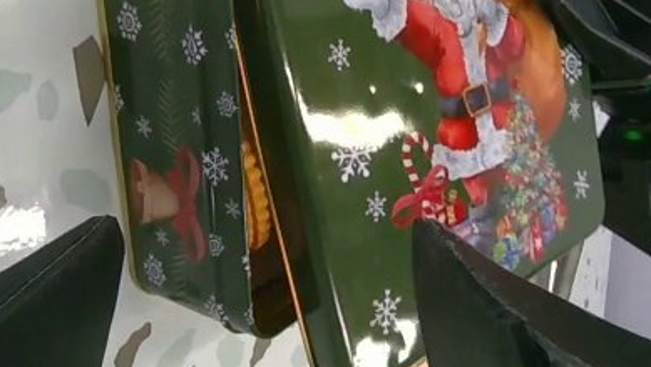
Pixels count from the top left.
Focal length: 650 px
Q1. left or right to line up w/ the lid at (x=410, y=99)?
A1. Right.

